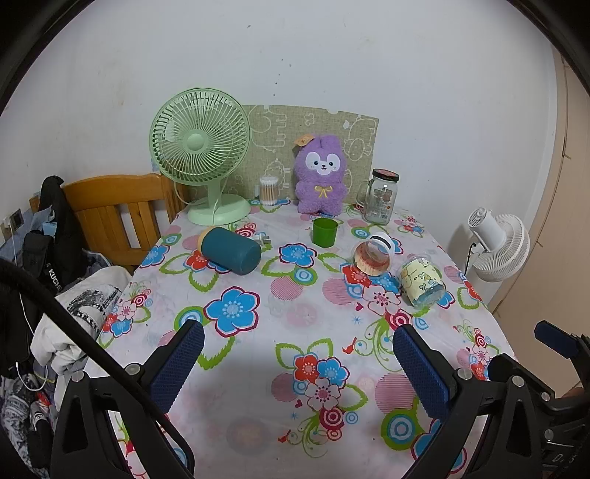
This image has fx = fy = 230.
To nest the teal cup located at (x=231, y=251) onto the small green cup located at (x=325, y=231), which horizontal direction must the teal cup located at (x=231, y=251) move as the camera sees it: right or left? Right
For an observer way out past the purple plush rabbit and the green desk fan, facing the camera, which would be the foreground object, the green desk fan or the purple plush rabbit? The purple plush rabbit
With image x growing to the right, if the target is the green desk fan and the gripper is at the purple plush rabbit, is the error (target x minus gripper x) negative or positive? Negative
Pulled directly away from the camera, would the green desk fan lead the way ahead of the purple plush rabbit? No
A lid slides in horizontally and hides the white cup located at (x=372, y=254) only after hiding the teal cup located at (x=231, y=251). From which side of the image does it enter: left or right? Left
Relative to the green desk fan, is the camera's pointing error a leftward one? No
